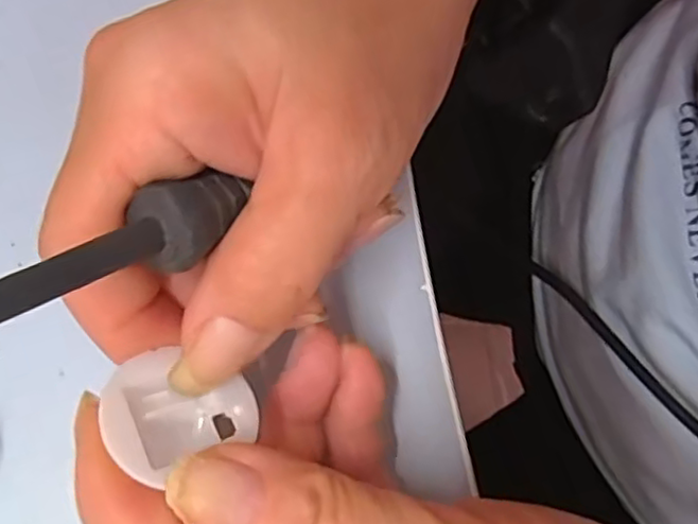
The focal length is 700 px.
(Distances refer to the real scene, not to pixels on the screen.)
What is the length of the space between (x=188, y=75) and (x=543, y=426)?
0.358 m

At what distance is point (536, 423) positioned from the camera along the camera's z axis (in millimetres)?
430

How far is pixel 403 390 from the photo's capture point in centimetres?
20.1

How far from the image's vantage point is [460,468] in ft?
0.621

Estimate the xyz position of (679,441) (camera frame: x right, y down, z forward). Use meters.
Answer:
(0.127, 0.070, 0.287)

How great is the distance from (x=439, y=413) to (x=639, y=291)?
12.0 centimetres

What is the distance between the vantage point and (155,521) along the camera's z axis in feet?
0.423

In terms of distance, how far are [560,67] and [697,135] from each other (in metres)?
0.105

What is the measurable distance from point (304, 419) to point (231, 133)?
75mm

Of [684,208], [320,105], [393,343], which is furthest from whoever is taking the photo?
[684,208]

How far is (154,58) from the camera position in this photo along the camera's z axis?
125 millimetres

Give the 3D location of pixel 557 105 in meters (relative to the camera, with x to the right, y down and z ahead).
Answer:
(0.057, -0.044, 0.201)

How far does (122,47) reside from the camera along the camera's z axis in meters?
0.126

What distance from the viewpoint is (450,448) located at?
19.2 cm

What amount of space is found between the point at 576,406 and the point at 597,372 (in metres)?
0.028

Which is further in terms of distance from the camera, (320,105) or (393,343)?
(393,343)

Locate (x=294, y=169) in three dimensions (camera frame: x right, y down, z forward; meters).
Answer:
(-0.011, -0.018, 0.135)

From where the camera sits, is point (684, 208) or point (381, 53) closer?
point (381, 53)

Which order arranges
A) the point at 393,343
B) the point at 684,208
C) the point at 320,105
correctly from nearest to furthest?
the point at 320,105 → the point at 393,343 → the point at 684,208

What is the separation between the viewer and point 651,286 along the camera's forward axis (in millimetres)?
274

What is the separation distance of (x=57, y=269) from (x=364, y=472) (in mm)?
94

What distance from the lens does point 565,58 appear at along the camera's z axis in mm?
193
